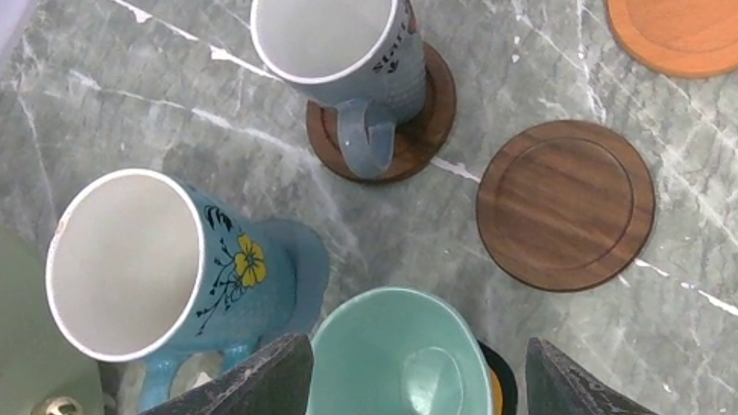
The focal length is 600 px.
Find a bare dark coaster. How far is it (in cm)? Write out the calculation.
Position in the image: (565, 205)
Edge pixels: (476, 205), (655, 205)
Apparent size = 655 − 476 = 179 px
Physical size ≈ 9.0 cm
Distance = focal length × physical size / apparent size = 600 × 9.0 / 179 = 30.2 cm
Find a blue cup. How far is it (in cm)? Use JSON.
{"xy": [154, 271], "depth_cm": 30.1}
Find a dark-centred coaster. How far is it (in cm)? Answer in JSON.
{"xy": [491, 397], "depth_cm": 24.5}
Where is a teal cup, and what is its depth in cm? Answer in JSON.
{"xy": [404, 392], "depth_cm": 31.3}
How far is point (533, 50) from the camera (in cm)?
32.4
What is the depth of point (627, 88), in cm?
30.9
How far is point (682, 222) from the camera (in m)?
0.294
